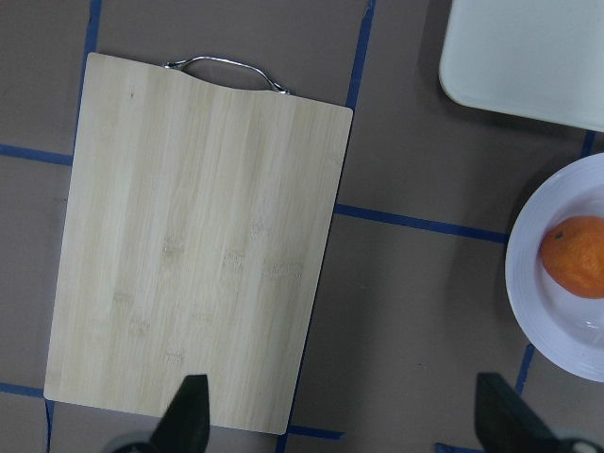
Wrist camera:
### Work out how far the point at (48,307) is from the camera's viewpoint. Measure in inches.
16.6 inches

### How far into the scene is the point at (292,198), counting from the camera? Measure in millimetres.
414 millimetres

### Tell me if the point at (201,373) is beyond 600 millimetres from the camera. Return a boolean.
False

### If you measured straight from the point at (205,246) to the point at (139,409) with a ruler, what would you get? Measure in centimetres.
17.9 centimetres

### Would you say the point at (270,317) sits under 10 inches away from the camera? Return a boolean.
False

